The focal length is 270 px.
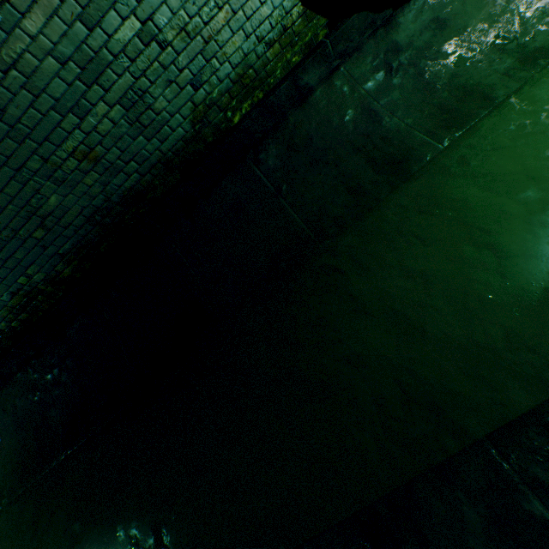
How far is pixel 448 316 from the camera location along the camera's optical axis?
1.89 m

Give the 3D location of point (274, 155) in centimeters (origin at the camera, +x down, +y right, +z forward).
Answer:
(-124, 0, 286)

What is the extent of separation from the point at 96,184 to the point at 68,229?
1.99 ft

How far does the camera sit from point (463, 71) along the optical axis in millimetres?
2371

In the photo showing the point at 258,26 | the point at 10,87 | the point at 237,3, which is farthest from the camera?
the point at 258,26

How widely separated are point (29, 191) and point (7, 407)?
10.3ft

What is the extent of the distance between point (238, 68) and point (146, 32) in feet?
2.51

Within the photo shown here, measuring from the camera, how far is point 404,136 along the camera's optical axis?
244 cm

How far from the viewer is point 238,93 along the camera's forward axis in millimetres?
2646

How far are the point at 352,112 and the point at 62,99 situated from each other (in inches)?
97.3

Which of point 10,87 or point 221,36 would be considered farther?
point 221,36

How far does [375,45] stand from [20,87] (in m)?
3.00

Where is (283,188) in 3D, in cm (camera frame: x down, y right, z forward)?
(-89, 9, 282)

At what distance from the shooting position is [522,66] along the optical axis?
2158mm

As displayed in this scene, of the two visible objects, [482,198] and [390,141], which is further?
[390,141]

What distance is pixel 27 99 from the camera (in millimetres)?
2037

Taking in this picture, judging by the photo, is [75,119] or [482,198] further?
[75,119]

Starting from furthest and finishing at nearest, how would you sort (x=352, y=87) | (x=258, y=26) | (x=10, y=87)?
(x=352, y=87) > (x=258, y=26) > (x=10, y=87)

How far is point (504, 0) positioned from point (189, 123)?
297cm

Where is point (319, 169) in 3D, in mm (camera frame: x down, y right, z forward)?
(-1042, 446, 2721)

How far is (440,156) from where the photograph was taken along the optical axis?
2295 mm

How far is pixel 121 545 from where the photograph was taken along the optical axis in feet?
8.13

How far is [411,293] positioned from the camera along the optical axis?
2062 mm
